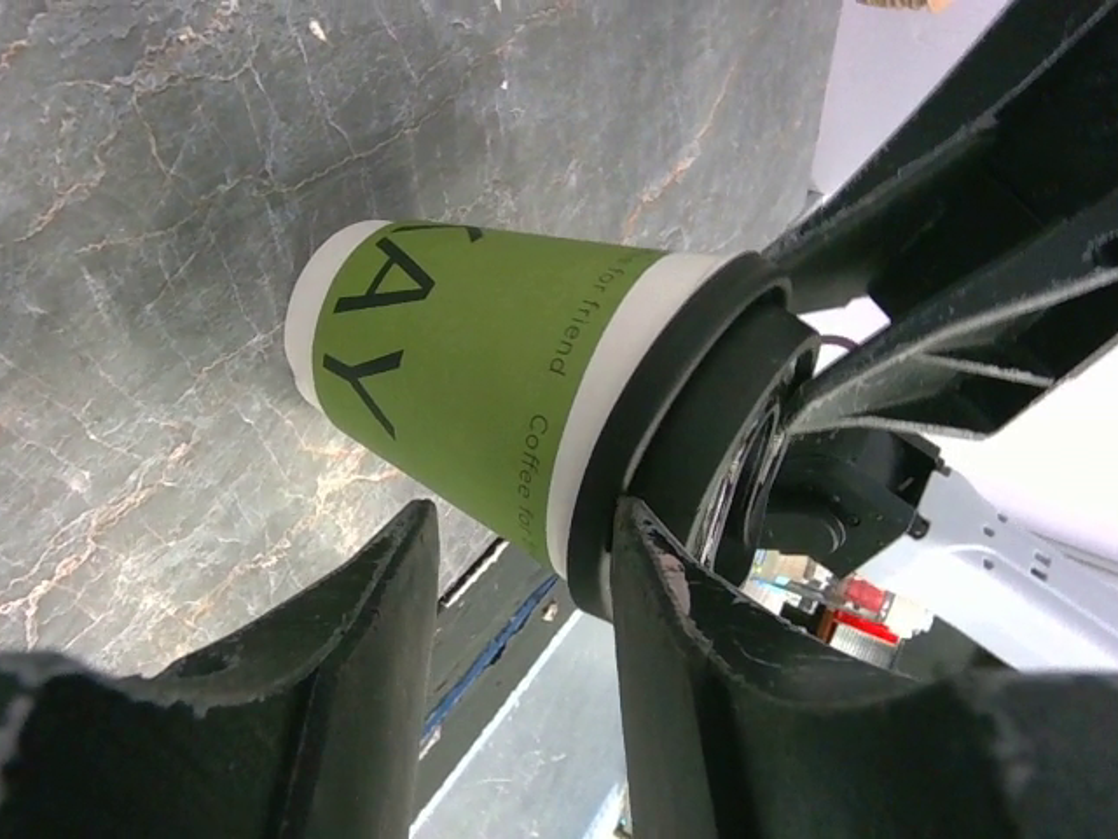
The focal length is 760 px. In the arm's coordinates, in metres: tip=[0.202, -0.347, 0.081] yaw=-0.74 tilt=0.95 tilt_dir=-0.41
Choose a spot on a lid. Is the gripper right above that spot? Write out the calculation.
Lid: pixel (685, 422)
Where the gripper would land: (256, 381)
Error right in the image ≈ 0.024 m
Error up in the image ≈ 0.018 m (as if seen from straight overhead; perspective puts the point's pixel below the landing spot)
Image right, in the arm's axes = (cos(yaw), sin(yaw)) = (cos(-0.74), sin(-0.74)) = (0.738, -0.674)
Image up, in the arm's axes = (-sin(yaw), cos(yaw)) = (0.674, 0.738)
Move = error right × image right + error up × image up = 0.024 × (0.738, -0.674) + 0.018 × (0.674, 0.738) = (0.030, -0.003) m
Target = tip + move = (0.202, -0.347) + (0.030, -0.003) = (0.232, -0.350) m
Length of the move = √(0.030² + (-0.003)²) = 0.030 m
Lined up (within 0.02 m)? 0.030 ≥ 0.02, so no
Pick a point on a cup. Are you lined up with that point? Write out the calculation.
Cup: pixel (474, 367)
Where the gripper would land: (256, 381)
Error right in the image ≈ 0.016 m
Error up in the image ≈ 0.017 m
Image right, in the arm's axes = (cos(yaw), sin(yaw)) = (cos(-0.74), sin(-0.74)) = (0.738, -0.674)
Image up, in the arm's axes = (-sin(yaw), cos(yaw)) = (0.674, 0.738)
Move = error right × image right + error up × image up = 0.016 × (0.738, -0.674) + 0.017 × (0.674, 0.738) = (0.023, 0.002) m
Target = tip + move = (0.202, -0.347) + (0.023, 0.002) = (0.225, -0.345) m
Length of the move = √(0.023² + 0.002²) = 0.023 m
Lined up (within 0.02 m)? 0.023 ≥ 0.02, so no
